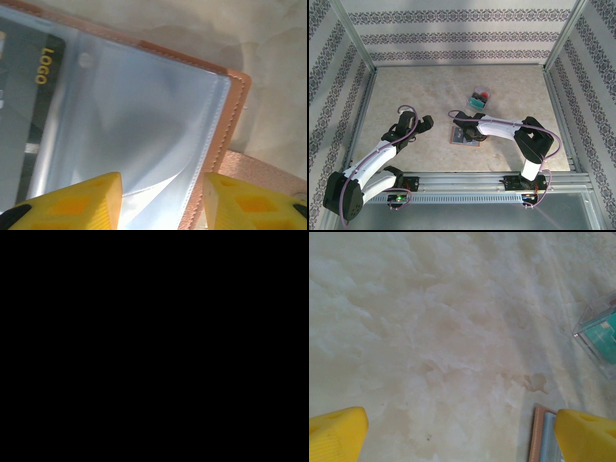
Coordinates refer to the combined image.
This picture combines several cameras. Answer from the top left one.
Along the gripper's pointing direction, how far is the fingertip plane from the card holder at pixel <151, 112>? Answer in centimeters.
1.8

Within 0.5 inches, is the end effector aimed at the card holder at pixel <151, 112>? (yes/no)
No.

